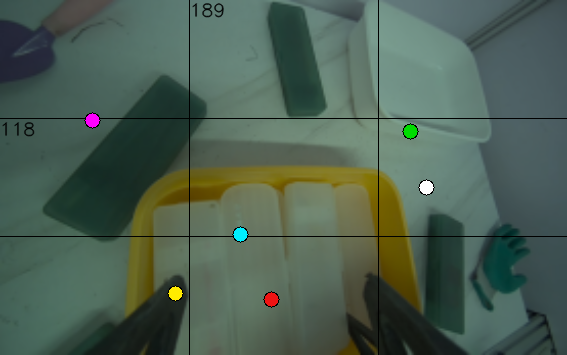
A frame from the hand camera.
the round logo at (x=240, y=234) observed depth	0.232 m
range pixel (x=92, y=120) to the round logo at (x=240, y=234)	0.229 m
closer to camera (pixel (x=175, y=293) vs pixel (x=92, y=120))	pixel (x=175, y=293)
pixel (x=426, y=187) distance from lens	0.449 m
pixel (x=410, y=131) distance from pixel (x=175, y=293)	0.446 m
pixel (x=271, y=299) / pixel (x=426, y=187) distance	0.421 m
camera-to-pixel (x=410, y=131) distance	0.389 m
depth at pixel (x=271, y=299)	0.231 m
